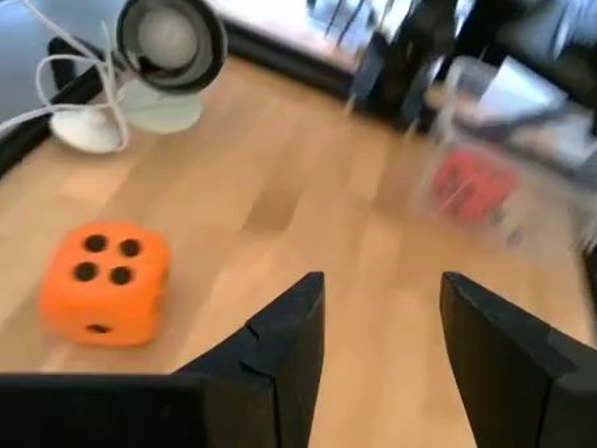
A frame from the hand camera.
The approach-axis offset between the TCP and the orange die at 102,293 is 17.8 cm.
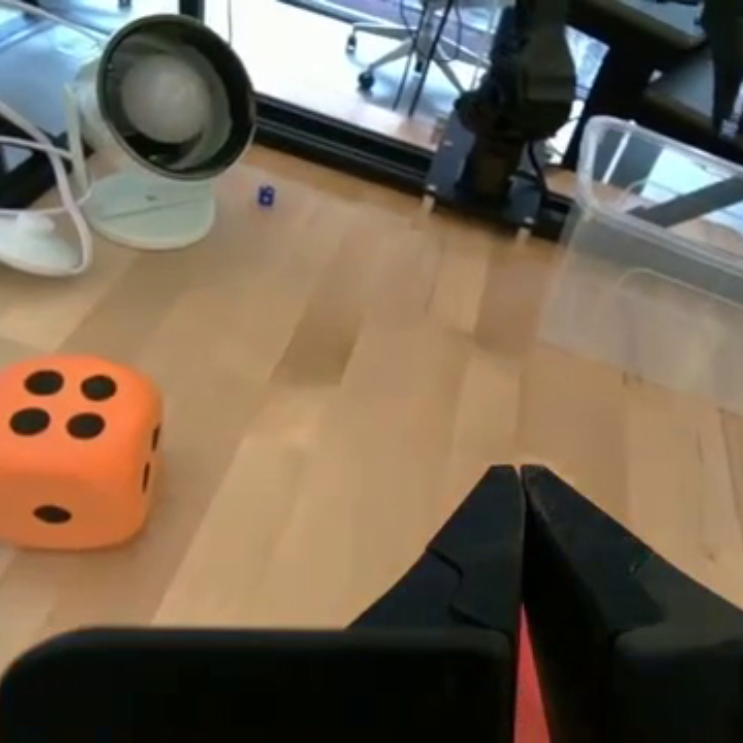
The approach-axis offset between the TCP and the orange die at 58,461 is 18.8 cm.
